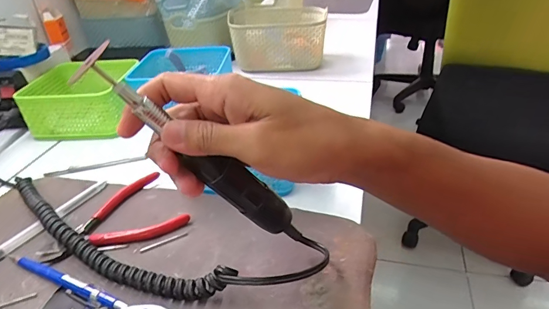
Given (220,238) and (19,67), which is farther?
(19,67)

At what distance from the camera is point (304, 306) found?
284 millimetres

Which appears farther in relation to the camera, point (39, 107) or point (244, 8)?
point (244, 8)

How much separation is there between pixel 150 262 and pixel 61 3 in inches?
23.15

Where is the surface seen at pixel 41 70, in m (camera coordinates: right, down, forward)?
(-0.328, -0.118, 0.549)

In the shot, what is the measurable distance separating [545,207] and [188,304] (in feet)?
0.90

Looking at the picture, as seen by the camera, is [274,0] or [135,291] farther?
[274,0]

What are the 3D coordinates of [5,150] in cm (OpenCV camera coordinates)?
(-34.6, -0.5, 50.1)

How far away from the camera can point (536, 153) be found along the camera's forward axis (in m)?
1.02

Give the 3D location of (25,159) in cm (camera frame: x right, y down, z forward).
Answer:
(-30.5, 0.6, 47.8)

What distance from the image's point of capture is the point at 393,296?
3.674 feet

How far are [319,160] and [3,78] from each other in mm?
479

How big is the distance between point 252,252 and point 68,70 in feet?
1.45

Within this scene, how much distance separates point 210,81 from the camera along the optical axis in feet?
0.76

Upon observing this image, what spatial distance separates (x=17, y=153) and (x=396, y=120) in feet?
6.24

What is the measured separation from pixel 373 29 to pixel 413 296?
2.462 ft

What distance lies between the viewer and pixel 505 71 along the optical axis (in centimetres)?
118.7

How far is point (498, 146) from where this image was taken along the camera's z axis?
1067mm

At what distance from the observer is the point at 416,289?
1.10 meters

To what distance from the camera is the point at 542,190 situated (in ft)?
0.98

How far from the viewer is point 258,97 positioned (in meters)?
0.23

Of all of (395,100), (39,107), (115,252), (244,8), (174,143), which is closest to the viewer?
(174,143)

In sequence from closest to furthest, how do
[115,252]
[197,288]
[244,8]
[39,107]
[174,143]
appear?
[174,143] < [197,288] < [115,252] < [39,107] < [244,8]
